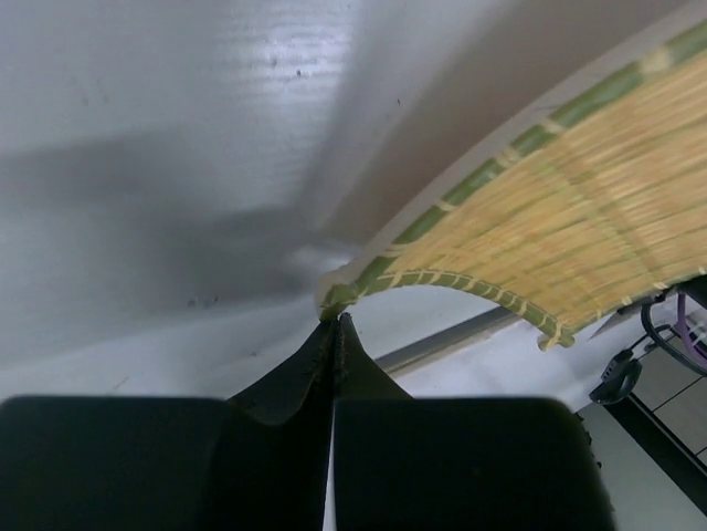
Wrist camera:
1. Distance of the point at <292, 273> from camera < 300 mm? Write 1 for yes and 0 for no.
1
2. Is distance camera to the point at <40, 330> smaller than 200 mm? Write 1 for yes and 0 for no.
1
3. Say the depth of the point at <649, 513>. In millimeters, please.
Approx. 2323 mm.
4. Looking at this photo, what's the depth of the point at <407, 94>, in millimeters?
Approx. 112 mm.
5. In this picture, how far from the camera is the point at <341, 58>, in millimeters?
Approx. 96 mm.
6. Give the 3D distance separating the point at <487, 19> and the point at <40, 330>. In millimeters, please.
Approx. 136 mm.
